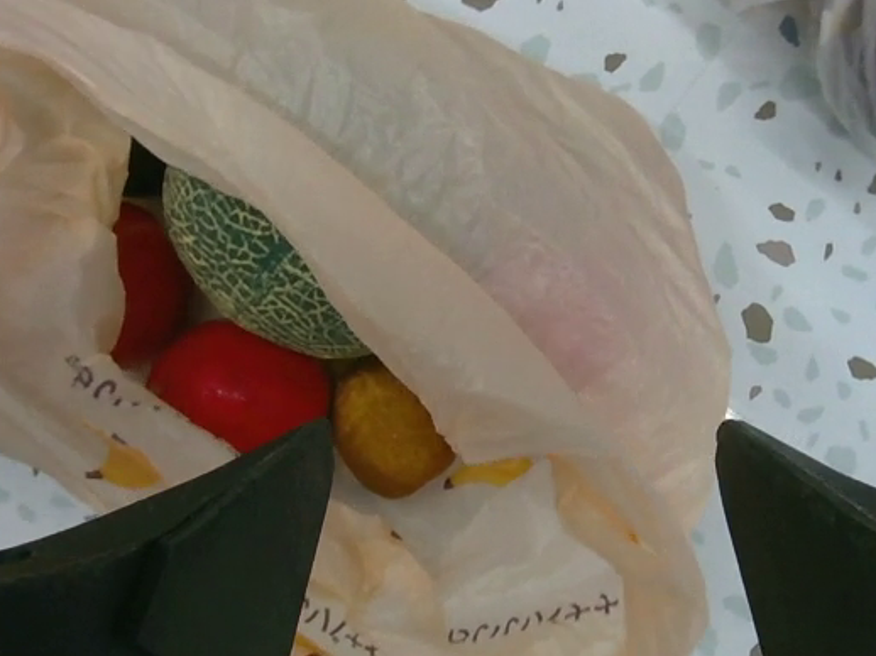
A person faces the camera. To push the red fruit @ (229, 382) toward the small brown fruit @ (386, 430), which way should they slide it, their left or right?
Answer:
left
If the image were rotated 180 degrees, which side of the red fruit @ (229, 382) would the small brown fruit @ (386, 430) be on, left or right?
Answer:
left
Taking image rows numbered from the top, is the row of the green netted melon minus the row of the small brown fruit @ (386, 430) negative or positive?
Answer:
negative
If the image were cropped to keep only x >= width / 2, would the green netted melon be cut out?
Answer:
yes
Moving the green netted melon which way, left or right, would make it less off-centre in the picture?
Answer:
right
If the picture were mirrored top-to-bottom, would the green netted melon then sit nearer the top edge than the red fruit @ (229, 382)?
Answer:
no
